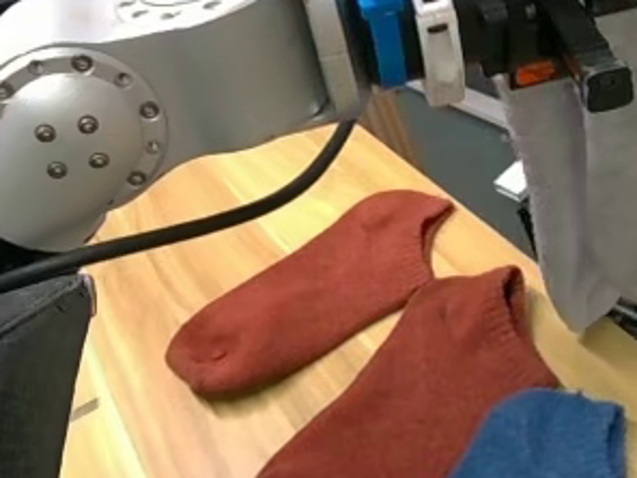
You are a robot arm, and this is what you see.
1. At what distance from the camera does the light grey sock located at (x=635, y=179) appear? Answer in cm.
33.2
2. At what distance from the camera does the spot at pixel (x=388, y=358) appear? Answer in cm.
44.6
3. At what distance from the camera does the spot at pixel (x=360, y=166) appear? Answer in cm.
58.4
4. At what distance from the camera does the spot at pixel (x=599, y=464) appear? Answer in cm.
35.7
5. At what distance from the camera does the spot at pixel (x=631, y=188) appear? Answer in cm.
33.4
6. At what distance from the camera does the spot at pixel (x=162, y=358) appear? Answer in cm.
52.3
